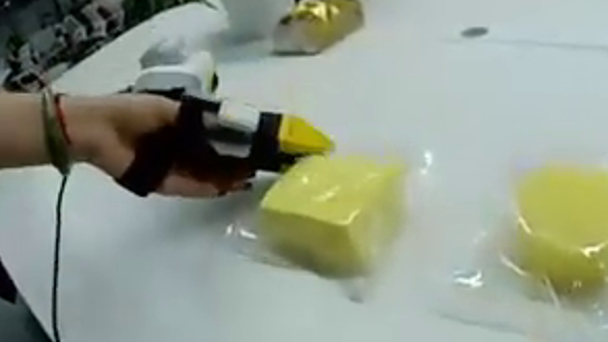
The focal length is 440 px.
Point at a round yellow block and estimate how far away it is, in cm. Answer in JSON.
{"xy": [575, 212], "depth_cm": 23.3}
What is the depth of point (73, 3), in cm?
448.8
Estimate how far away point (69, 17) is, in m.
4.476
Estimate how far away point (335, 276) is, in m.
0.302
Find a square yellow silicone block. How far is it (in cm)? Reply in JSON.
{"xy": [330, 214], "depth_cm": 28.9}
